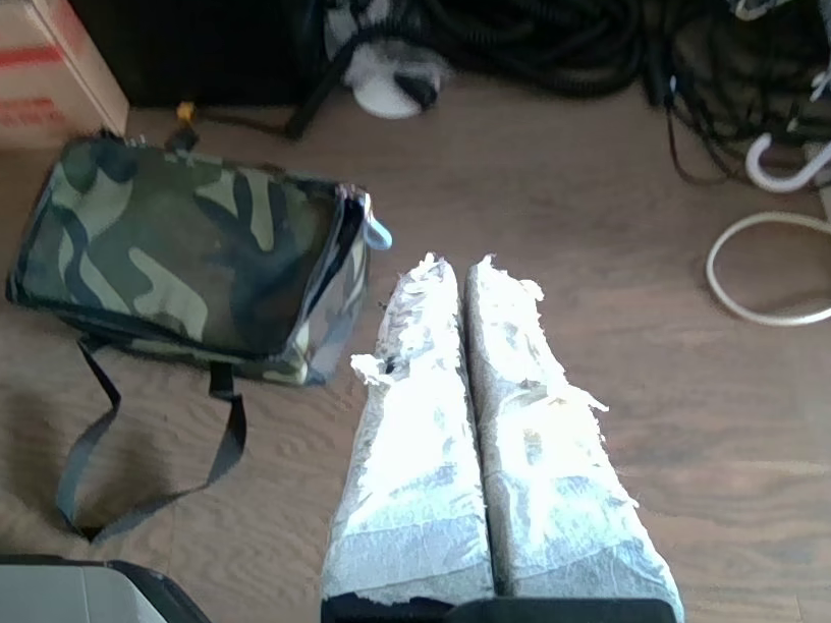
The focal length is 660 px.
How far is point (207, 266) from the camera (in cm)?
62.6
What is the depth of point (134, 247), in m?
0.636
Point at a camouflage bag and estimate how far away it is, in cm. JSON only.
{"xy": [194, 255], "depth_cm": 63.0}
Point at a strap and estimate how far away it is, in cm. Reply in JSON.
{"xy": [230, 451], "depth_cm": 66.5}
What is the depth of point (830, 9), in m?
0.669
